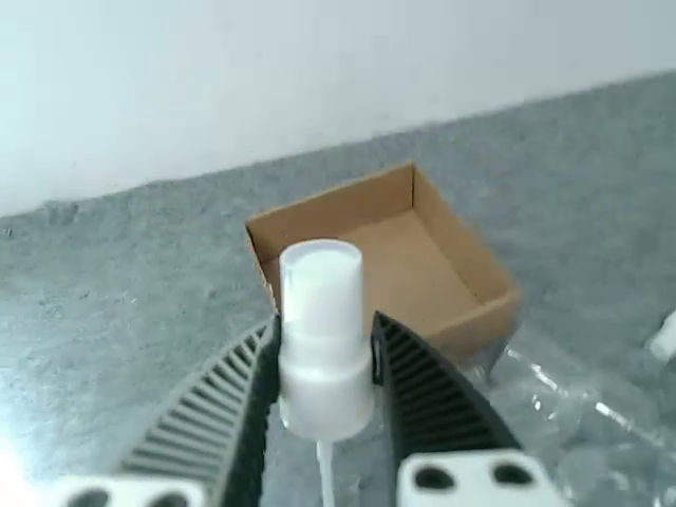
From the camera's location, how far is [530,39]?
0.478 meters

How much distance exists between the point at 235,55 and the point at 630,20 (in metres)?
0.394

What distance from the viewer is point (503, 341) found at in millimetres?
323

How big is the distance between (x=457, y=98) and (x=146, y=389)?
1.390 feet

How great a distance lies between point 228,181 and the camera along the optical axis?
0.445 metres

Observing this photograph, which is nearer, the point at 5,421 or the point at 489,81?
the point at 5,421

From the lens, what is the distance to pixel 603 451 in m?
0.281

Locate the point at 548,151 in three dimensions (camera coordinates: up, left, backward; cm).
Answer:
(9.0, -18.1, -40.8)

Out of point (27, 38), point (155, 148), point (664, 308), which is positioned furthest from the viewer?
point (155, 148)

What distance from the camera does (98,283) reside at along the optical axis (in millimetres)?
394

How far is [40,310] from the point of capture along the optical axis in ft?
1.269

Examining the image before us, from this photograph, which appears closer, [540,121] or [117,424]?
[117,424]

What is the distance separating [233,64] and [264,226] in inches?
7.01

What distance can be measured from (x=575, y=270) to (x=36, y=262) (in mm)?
438

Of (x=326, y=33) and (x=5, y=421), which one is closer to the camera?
(x=5, y=421)

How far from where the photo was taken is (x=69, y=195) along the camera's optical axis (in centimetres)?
54.5

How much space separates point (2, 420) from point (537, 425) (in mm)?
362

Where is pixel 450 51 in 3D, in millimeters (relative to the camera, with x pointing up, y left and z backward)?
(204, -113, -475)

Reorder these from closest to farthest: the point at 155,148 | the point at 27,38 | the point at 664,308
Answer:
the point at 664,308
the point at 27,38
the point at 155,148

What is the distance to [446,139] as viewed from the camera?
1.415 feet

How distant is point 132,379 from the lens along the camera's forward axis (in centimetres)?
34.0

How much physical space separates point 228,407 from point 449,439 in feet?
0.134

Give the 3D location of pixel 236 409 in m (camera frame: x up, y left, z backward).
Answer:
(-0.029, 0.019, -0.090)
